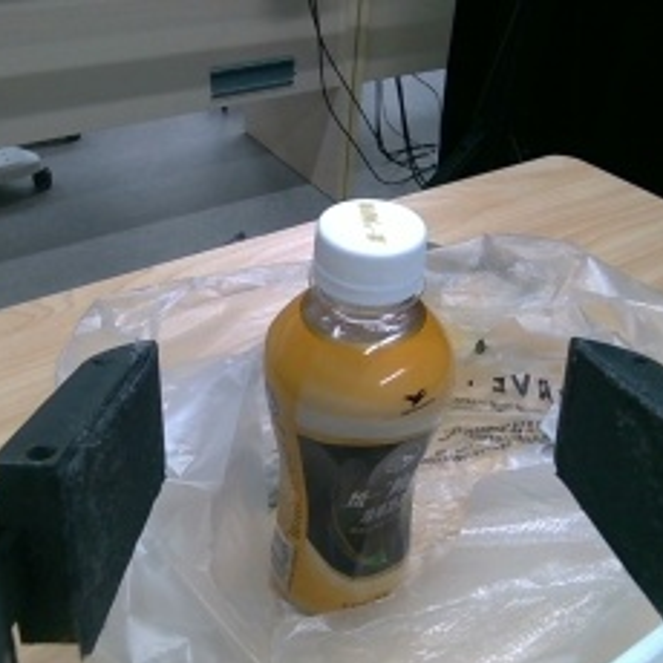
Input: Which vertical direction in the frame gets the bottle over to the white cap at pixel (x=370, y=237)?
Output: up
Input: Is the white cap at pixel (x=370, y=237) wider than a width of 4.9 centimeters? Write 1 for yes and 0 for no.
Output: 0
